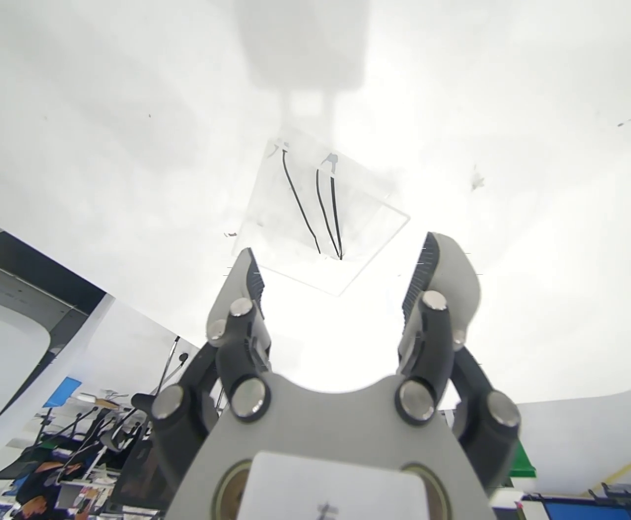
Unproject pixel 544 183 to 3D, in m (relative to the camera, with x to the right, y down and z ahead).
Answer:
(0.154, -0.043, 0.161)

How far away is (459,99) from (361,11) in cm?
7.3

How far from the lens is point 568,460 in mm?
2865

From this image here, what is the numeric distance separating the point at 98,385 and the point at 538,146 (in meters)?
4.183

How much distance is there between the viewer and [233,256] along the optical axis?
0.225 m

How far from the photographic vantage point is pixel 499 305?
242mm

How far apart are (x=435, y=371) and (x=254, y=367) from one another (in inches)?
2.16

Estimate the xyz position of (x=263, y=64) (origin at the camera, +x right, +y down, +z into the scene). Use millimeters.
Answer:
(-42, -105, 129)

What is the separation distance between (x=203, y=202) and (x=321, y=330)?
8.37 inches

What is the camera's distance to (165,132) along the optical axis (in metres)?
0.155

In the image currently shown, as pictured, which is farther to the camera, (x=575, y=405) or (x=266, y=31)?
(x=575, y=405)

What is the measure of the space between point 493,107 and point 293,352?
0.366m

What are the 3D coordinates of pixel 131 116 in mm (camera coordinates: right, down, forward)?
(-139, -87, 150)

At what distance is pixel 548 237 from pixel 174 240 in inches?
13.46

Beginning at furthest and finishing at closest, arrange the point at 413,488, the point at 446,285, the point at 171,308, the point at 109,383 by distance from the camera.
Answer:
the point at 109,383
the point at 171,308
the point at 446,285
the point at 413,488

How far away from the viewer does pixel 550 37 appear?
114mm

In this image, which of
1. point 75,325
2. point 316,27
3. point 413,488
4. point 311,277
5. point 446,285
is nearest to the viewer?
point 413,488

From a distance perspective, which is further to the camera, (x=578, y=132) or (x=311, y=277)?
(x=311, y=277)

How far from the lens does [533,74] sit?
124 millimetres

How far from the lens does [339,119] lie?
0.144 m

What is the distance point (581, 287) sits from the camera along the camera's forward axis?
0.716 feet

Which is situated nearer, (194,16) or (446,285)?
(446,285)

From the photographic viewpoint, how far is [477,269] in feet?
0.703
